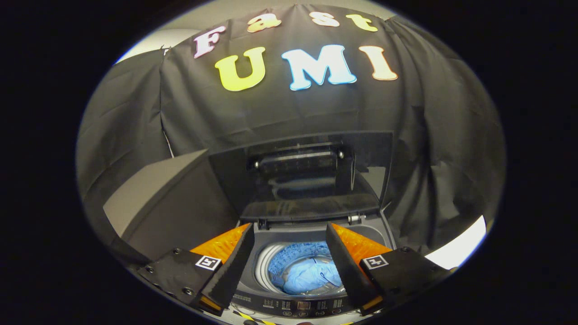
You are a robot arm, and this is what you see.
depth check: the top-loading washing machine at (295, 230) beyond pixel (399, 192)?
No
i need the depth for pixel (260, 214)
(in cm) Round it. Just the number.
36
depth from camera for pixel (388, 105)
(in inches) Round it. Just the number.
24
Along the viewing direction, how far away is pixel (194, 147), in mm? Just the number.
793
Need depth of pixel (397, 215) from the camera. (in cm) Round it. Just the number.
87
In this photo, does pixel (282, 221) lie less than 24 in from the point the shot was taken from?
Yes
